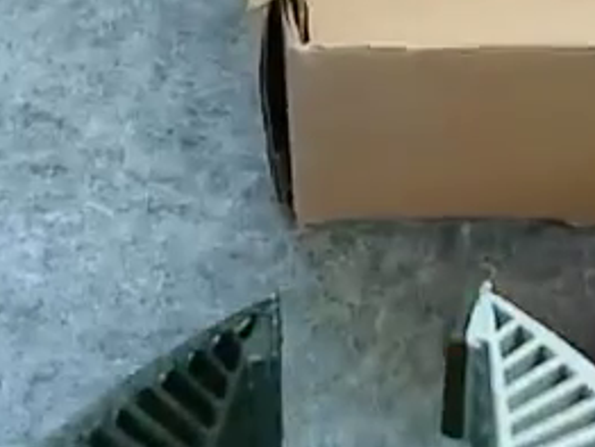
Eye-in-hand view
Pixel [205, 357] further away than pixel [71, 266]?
No
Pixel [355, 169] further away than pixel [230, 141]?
No
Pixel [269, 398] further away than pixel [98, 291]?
No
